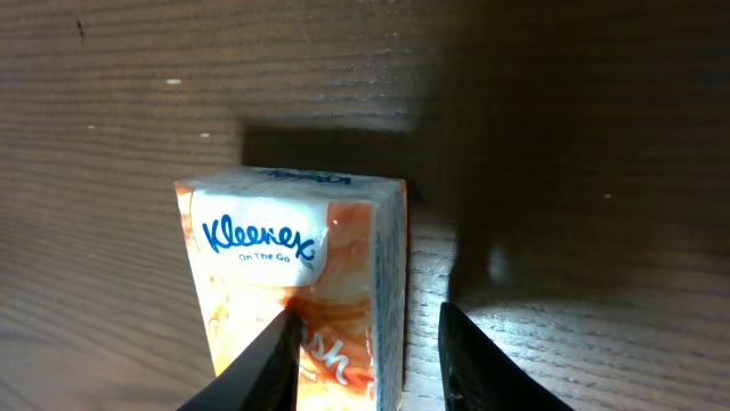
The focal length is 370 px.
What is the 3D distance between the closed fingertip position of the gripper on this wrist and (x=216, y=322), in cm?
4.0

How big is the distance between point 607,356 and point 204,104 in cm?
12.7

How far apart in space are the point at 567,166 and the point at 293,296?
6.8 centimetres

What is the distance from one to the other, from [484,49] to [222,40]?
0.067 metres

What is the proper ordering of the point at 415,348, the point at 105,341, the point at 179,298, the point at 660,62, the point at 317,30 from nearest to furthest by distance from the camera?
the point at 660,62, the point at 317,30, the point at 415,348, the point at 179,298, the point at 105,341

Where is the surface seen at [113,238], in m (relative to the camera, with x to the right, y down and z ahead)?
(-0.097, 0.013, 0.144)

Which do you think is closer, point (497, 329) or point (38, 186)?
point (497, 329)

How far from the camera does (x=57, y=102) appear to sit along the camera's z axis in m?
0.130

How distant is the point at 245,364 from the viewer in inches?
2.58

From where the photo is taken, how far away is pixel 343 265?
3.18 inches

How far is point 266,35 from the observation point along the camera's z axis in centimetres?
9.4

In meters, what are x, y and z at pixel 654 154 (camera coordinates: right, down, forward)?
(0.058, -0.010, 0.073)

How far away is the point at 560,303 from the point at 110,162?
0.489 ft

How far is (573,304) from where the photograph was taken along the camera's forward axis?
0.089 m

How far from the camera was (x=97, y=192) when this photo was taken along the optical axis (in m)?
0.139

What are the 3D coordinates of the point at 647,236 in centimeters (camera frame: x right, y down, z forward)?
(6.1, 0.7, 7.8)

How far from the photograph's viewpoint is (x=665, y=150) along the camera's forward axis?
0.072m

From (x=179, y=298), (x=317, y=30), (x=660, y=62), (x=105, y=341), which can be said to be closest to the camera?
(x=660, y=62)

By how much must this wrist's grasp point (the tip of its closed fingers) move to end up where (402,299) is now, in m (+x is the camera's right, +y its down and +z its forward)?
(0.011, -0.009, 0.007)

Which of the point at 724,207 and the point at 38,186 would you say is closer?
the point at 724,207

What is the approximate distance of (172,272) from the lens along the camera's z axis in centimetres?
13.8

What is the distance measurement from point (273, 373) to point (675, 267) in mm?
86

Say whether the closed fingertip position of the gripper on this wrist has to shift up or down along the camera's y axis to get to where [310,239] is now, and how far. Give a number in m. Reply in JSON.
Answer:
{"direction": "up", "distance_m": 0.027}

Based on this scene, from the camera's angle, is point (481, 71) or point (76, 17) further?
point (76, 17)

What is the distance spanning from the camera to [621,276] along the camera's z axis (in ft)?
0.272

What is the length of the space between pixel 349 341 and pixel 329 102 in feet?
0.193

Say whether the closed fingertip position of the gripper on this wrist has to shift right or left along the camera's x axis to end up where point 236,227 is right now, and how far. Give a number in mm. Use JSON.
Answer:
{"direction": "left", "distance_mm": 29}
